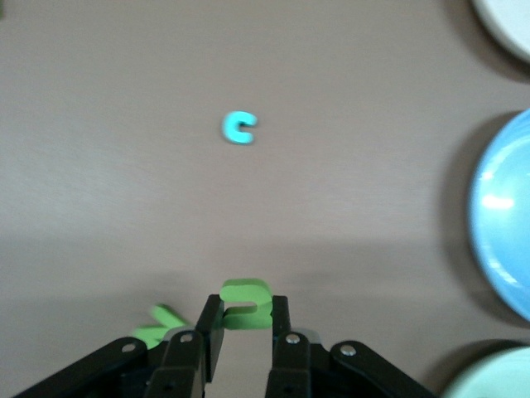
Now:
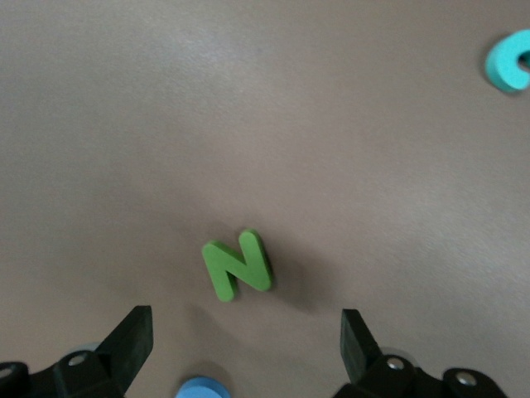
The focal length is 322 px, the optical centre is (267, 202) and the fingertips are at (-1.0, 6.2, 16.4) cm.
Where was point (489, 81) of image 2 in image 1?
[225, 139]
